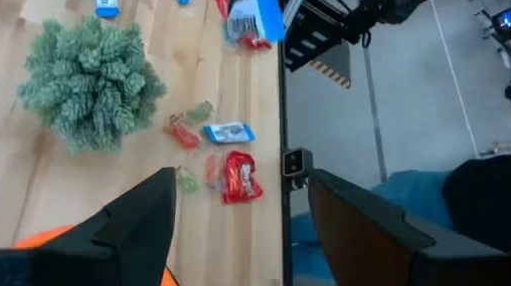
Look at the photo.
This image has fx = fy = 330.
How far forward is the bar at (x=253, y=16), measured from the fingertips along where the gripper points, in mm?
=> 136 mm
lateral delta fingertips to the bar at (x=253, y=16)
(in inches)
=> 0.6 in right
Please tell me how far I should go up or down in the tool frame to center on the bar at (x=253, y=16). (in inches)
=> 2.0 in up
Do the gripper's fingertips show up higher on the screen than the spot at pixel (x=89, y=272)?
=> yes
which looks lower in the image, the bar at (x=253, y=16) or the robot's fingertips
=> the robot's fingertips
